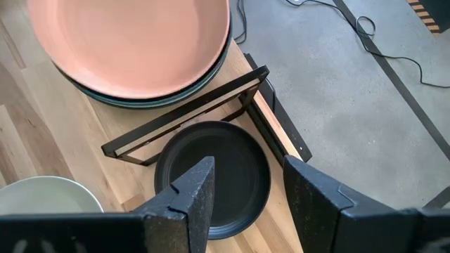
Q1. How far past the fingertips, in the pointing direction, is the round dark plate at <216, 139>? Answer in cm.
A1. 28.5cm

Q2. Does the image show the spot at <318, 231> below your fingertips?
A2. yes

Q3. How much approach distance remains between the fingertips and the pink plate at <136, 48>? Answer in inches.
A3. 7.7in

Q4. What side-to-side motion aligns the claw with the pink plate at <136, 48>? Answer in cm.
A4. left: 12.3cm

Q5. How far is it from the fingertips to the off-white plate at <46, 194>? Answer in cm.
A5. 40.7cm

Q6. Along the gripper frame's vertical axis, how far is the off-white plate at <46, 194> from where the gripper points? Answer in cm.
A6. down: 17.3cm

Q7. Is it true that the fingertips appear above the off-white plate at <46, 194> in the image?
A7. yes

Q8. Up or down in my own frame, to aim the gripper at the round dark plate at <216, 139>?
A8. down

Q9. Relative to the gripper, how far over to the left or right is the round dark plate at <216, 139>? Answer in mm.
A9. left: 35mm

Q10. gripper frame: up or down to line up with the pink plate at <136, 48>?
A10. up

